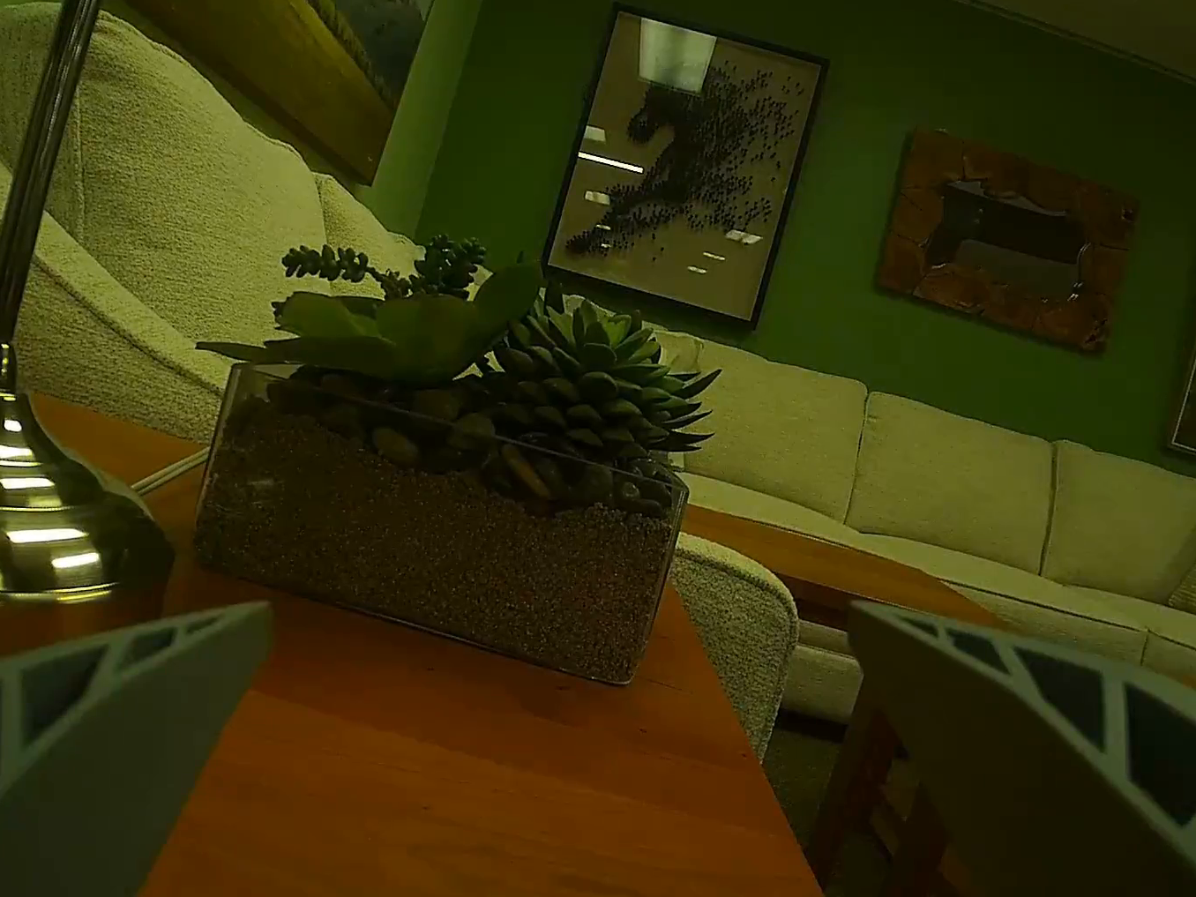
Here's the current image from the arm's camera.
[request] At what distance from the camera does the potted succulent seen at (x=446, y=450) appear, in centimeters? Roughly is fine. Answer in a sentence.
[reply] Relative to the camera, the potted succulent seen at (x=446, y=450) sits at a depth of 36 cm.
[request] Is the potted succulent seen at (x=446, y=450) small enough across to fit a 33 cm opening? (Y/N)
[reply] Y
